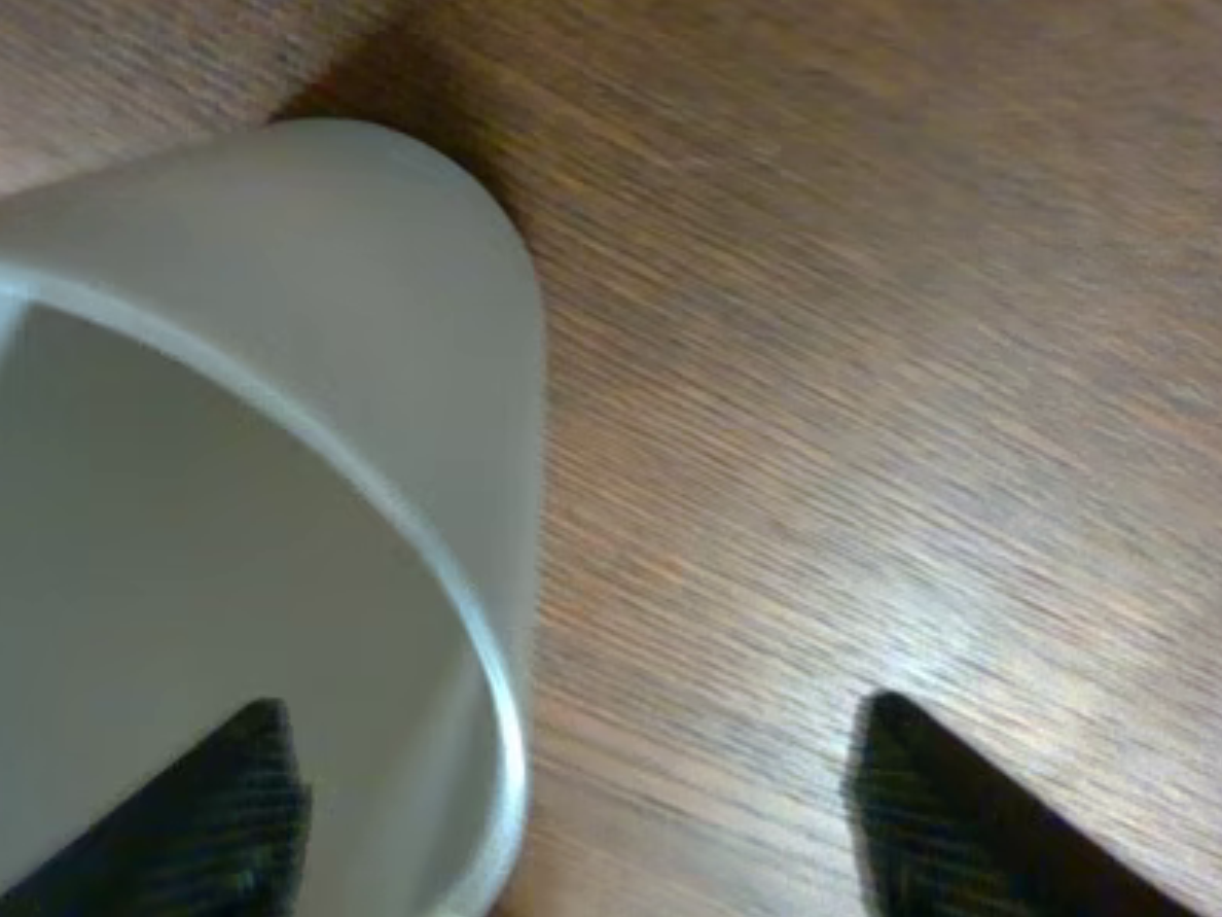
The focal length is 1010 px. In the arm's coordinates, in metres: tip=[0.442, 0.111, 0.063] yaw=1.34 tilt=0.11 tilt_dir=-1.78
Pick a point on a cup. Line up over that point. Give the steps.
Cup: at (72, 464)
Where the gripper would land: (632, 400)
Error right in the image ≈ -0.070 m
Error up in the image ≈ 0.006 m, ignoring height (the point only appears below the landing spot because of the viewpoint)
Image right, in the arm's axes = (cos(yaw), sin(yaw)) = (cos(1.34), sin(1.34)) = (0.229, 0.973)
Image up, in the arm's axes = (-sin(yaw), cos(yaw)) = (-0.973, 0.229)
Move = error right × image right + error up × image up = -0.070 × (0.229, 0.973) + 0.006 × (-0.973, 0.229) = (-0.022, -0.067) m
Goal = tip + move = (0.442, 0.111) + (-0.022, -0.067) = (0.420, 0.044) m
Length of the move = √((-0.022)² + (-0.067)²) = 0.071 m
Already lined up (within 0.02 m)? 0.071 ≥ 0.02, so no
